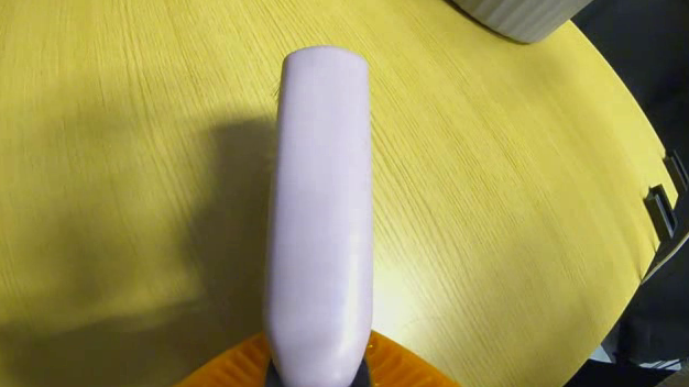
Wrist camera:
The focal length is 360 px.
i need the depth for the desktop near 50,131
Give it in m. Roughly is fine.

0.15 meters

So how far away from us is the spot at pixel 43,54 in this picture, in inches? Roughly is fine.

6 inches

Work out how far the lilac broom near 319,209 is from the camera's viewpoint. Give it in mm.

105 millimeters

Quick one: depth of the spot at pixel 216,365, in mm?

100 millimeters

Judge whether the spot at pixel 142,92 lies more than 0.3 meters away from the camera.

No

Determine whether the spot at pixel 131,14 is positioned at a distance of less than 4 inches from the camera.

No

